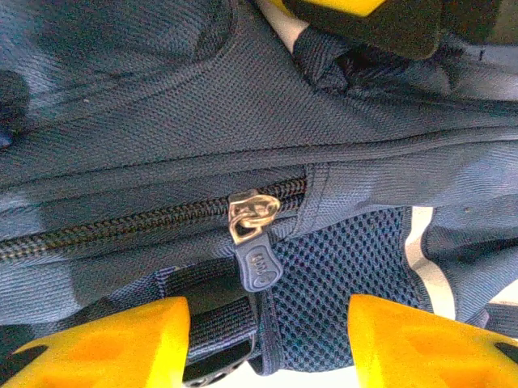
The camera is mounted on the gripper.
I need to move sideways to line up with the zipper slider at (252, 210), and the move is 0.004 metres to the left.
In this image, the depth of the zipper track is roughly 0.093 metres.
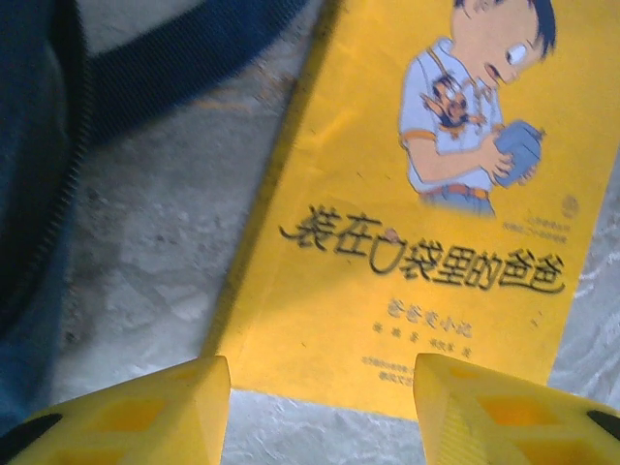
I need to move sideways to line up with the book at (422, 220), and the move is 0.038 metres to the right.
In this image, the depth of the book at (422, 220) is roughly 0.140 metres.
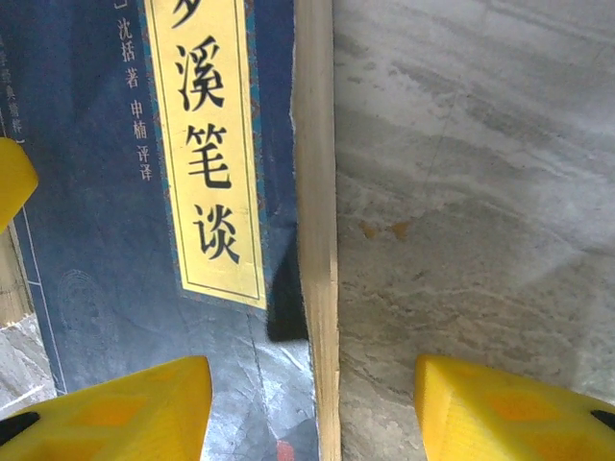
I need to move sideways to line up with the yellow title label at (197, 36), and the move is 0.025 metres to the left.
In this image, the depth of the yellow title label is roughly 0.082 metres.
